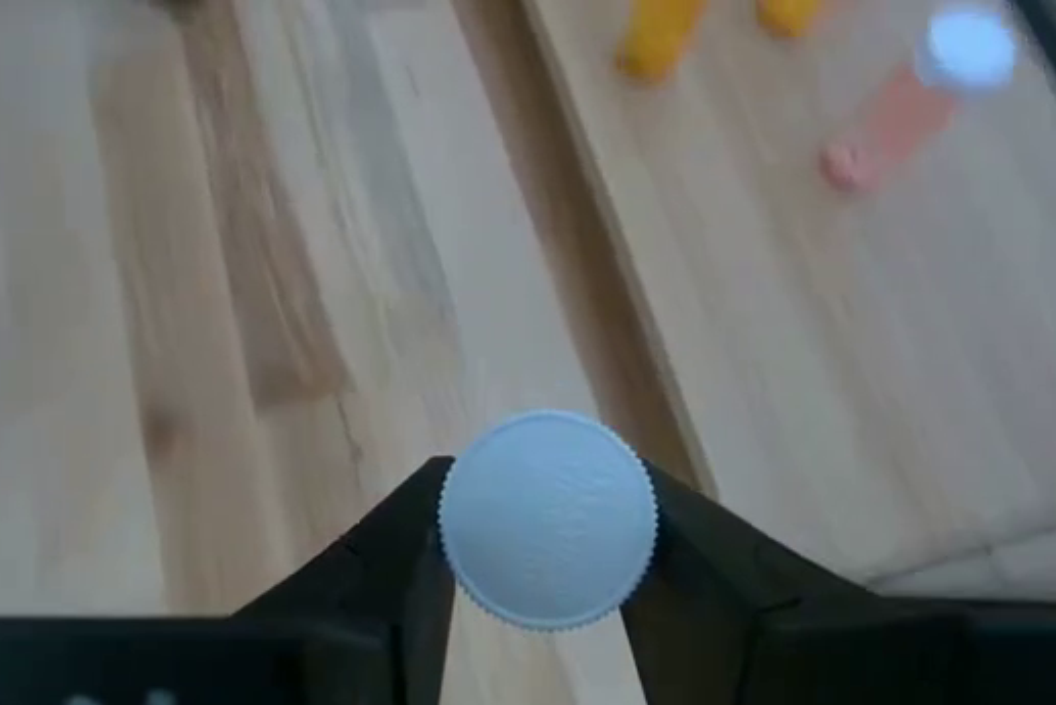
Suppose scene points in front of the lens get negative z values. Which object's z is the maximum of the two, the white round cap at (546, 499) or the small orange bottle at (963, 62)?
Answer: the white round cap
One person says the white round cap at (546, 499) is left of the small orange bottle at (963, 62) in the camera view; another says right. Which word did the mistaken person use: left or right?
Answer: right
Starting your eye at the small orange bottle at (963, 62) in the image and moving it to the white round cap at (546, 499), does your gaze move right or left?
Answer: left
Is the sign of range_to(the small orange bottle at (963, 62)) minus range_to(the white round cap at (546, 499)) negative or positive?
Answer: positive
